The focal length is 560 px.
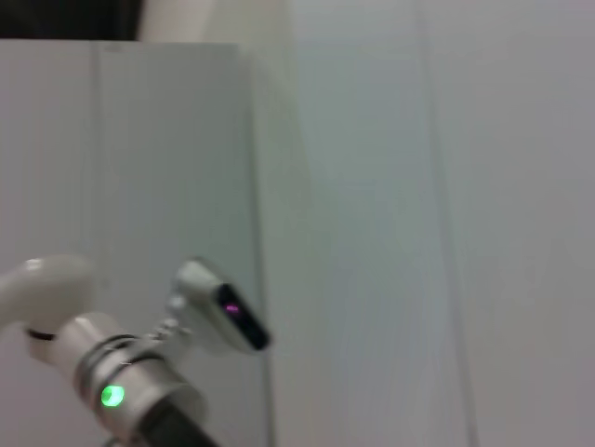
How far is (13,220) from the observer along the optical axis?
1.365 meters

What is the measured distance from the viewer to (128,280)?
1410 millimetres

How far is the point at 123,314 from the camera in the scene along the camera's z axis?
139.1 centimetres

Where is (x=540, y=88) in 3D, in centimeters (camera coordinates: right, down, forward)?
(20.2, -11.8, 48.6)

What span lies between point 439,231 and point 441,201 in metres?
0.034

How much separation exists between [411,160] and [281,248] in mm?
590

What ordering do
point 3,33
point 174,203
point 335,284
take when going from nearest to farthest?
point 335,284, point 174,203, point 3,33

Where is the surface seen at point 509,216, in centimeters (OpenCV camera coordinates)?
(19.3, -0.9, 53.0)

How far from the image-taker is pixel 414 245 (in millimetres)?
694

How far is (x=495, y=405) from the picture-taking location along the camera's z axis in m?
0.565

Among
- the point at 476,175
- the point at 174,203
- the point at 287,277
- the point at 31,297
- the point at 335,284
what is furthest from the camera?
the point at 174,203

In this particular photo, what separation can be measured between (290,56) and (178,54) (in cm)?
59.4

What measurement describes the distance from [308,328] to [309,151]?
0.340 meters

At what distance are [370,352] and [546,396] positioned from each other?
1.137ft

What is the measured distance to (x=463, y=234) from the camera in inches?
23.52

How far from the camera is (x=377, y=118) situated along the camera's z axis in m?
0.764

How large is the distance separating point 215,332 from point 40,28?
203.87 inches

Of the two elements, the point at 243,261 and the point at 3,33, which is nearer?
the point at 243,261

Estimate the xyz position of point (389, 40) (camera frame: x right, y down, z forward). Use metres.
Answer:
(0.109, -0.237, 0.724)

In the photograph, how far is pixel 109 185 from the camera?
1.441 m

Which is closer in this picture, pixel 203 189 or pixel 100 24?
pixel 203 189

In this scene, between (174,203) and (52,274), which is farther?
(174,203)

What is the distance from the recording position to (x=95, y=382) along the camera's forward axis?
41.4 centimetres
